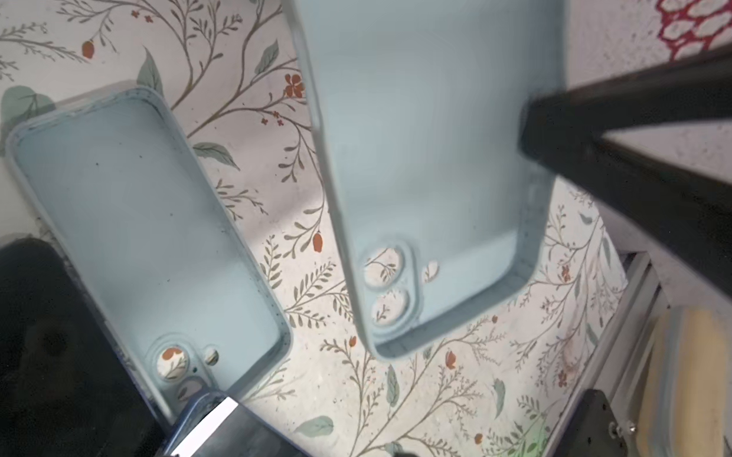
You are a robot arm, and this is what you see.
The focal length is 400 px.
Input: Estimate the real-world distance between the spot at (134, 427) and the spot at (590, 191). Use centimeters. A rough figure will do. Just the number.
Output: 18
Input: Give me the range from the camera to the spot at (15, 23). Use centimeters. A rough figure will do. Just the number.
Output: 15
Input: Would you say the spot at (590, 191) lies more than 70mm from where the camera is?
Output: yep
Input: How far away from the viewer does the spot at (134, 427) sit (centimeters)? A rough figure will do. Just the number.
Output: 15
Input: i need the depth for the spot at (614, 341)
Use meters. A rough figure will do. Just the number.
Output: 0.45
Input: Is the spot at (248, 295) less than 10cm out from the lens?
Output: nope
